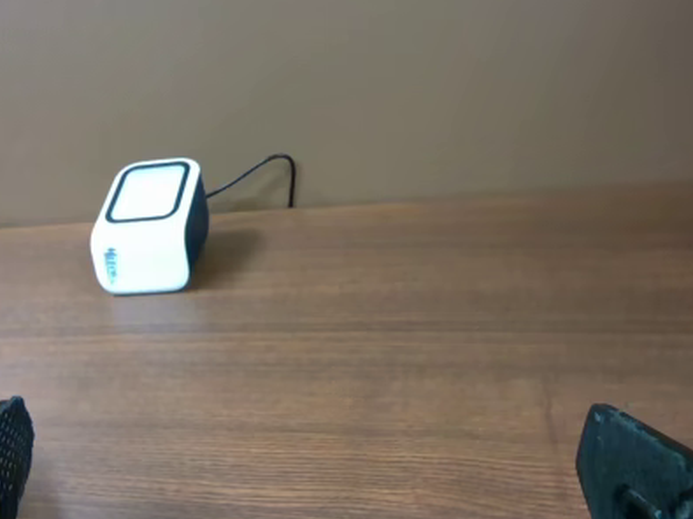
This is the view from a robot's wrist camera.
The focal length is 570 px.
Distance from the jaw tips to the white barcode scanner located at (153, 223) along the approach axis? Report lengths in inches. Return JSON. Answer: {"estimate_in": 15.1}
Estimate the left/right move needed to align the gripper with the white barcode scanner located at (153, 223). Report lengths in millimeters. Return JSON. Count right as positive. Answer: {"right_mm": -137}
